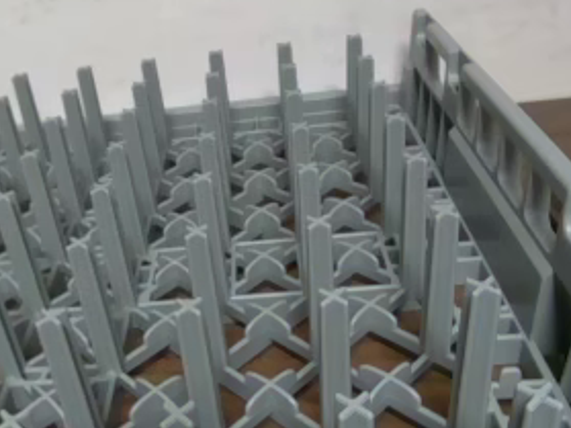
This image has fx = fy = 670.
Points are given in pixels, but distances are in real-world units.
point (136, 306) distance from point (234, 64):
28.3 cm
direct distance point (136, 207)–point (353, 168):
17.2 cm
farther item, point (353, 168) vs point (136, 306):
point (353, 168)
